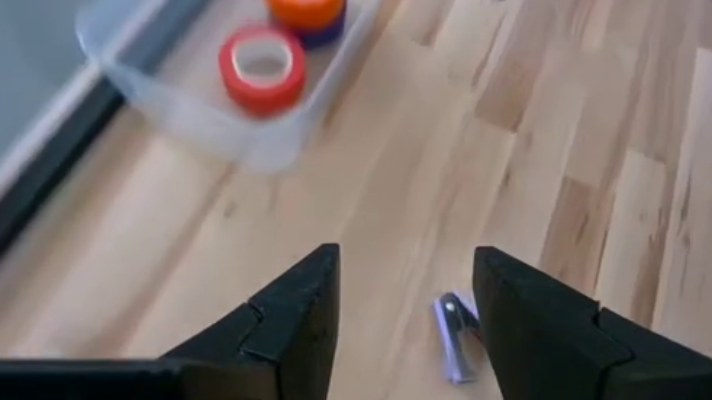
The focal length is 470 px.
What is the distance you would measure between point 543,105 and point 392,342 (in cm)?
23.3

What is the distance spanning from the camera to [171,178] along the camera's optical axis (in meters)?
0.33

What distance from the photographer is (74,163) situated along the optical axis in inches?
12.88

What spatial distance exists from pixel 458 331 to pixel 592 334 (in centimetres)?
24.3

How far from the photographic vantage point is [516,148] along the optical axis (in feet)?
1.21

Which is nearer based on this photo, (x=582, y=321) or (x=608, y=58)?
(x=582, y=321)

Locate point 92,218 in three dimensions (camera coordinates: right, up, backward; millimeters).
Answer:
(-176, -12, -316)

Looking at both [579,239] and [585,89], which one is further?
[585,89]

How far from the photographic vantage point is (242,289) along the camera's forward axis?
309 mm

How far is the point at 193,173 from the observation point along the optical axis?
1.101 ft

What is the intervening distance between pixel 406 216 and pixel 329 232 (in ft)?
0.19

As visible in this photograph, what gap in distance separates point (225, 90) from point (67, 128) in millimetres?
110

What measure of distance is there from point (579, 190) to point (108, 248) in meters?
0.34

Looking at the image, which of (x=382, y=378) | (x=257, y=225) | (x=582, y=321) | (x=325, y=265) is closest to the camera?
(x=582, y=321)

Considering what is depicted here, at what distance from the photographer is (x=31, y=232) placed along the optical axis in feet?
1.01

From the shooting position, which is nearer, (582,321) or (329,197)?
(582,321)

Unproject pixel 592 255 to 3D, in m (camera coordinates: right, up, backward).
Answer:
(0.175, -0.041, -0.341)

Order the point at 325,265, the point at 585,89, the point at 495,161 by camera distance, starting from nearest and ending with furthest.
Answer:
the point at 325,265 → the point at 495,161 → the point at 585,89

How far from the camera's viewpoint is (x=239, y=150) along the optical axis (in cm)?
34.5

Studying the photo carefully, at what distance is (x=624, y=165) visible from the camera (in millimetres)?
373

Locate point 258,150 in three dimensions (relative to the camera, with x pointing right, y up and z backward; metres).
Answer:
(-0.071, 0.037, -0.347)

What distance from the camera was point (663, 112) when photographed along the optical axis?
0.40m

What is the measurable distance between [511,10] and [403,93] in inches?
5.67
